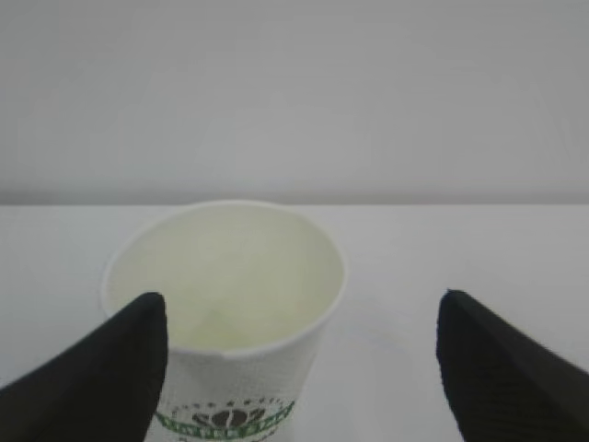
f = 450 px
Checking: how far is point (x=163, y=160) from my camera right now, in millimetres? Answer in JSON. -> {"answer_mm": 460}
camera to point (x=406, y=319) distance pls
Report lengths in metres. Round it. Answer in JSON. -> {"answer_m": 0.33}
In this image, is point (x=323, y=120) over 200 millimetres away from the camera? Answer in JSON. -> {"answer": true}
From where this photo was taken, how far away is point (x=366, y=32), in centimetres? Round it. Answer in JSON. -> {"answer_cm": 41}
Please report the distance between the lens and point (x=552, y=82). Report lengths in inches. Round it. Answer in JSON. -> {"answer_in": 18}
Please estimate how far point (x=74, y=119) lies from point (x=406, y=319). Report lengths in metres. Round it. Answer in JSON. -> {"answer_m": 0.34}
